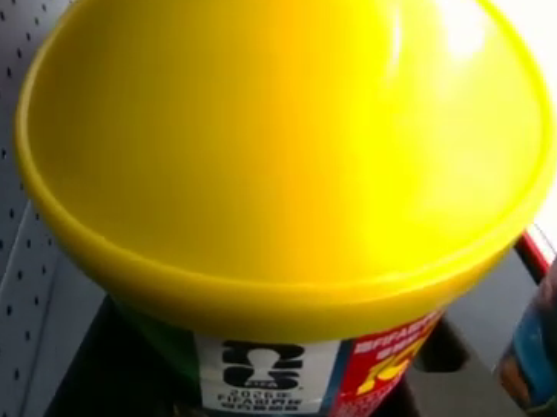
depth of pixel [63, 305] = 316 millimetres
pixel [57, 348] depth estimate = 289 millimetres
front-most of pixel [43, 3], pixel [48, 298] = pixel [48, 298]
pixel [23, 282] camera distance = 298 millimetres
true distance pixel [57, 348] to pixel [48, 298] = 45 millimetres
true distance pixel [43, 3] to pixel [57, 276] = 237 millimetres
